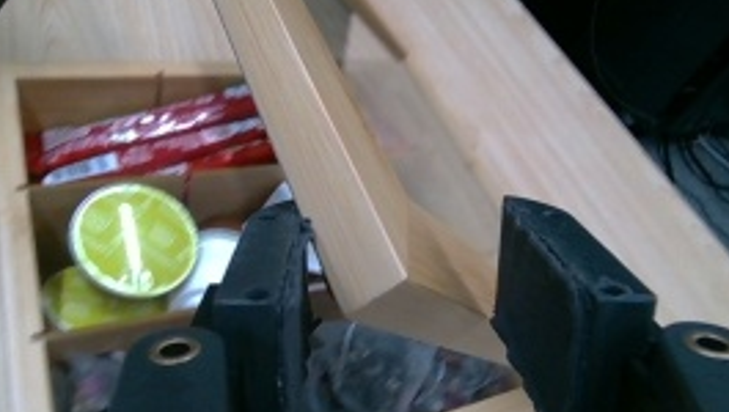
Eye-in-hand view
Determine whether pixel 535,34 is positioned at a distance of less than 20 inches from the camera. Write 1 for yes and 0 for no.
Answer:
0
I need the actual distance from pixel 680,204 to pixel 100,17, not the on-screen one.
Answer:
19.4 inches
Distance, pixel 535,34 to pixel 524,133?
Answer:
6.6 inches
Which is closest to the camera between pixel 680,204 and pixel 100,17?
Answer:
pixel 100,17
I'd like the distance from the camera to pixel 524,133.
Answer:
20.1 inches
